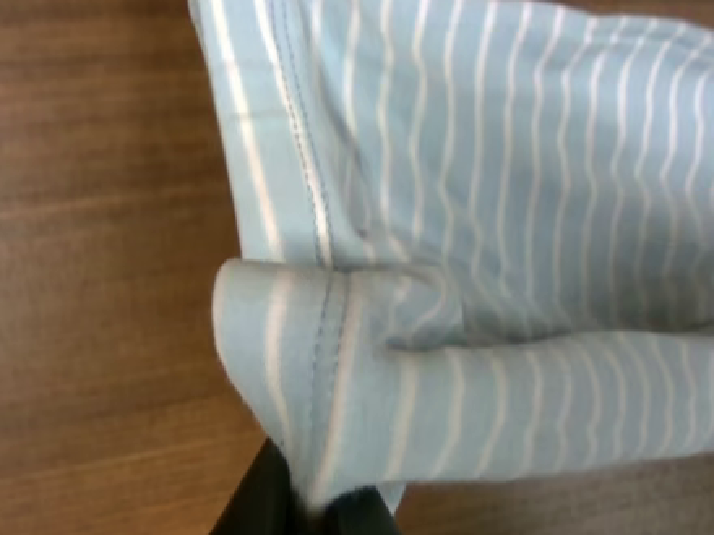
Query: Compute the norm of the vector from point x=425, y=286 to point x=59, y=146. [cm]
Result: It's about 10.2 centimeters.
Query: Estimate depth: point x=59, y=146. [cm]
Result: I'd estimate 12.6 centimeters.
Query: In three-dimensional space, how far apart are point x=31, y=466 and point x=223, y=125 (cm)?
Result: Looks like 10.3 centimeters.
Query: Point x=26, y=195 to point x=546, y=213, how far (cm)?
Result: ~14.6 centimeters
Query: Checking: how far is point x=651, y=208 from my camera right now (cm)?
Result: 17.9 centimeters or so.
Query: Tell me the distance from the viewpoint to point x=425, y=286. [cm]
Result: Roughly 14.8 centimeters.
Query: Depth reading at point x=546, y=213 (cm)?
Result: 16.6 centimeters.
Query: Could you estimate how far point x=223, y=125 is from the camera (cm)?
Result: Estimated at 12.6 centimeters.
